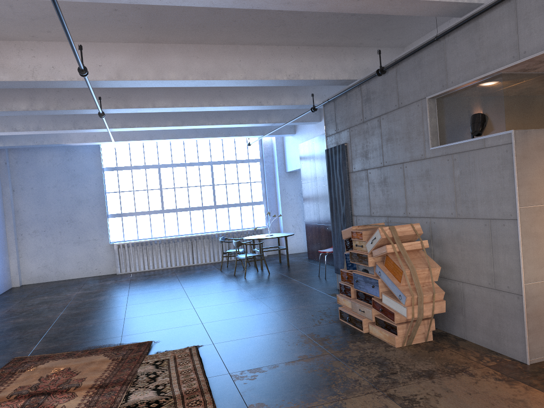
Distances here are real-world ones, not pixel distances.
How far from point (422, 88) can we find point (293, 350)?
3.35 m

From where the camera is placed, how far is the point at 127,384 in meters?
4.57

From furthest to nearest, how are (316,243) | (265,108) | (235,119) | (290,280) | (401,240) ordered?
(316,243) > (235,119) > (290,280) > (265,108) > (401,240)

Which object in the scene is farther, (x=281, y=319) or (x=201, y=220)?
(x=201, y=220)

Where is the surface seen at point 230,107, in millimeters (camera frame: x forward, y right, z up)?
(8698, -1143, 1973)

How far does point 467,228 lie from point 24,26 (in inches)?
218

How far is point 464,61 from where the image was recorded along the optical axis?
4.75 meters

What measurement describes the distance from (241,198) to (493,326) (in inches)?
413

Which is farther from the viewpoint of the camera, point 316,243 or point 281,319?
point 316,243

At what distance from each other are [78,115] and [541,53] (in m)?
8.68

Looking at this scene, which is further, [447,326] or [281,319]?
[281,319]

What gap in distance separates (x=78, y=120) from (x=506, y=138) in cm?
837

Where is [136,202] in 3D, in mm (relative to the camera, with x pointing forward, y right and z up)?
(13494, -4469, 333)

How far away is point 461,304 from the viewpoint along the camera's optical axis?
16.9 ft

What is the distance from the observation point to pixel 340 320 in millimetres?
6355

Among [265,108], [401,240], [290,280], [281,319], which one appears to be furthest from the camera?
[290,280]

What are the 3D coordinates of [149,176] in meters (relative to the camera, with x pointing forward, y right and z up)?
(13.60, -4.14, 1.10)

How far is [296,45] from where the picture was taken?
277 inches

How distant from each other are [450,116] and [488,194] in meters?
1.09

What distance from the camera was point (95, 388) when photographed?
4531 mm

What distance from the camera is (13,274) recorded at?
40.1ft

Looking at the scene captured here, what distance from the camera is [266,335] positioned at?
594 centimetres

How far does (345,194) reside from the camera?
7.72 meters
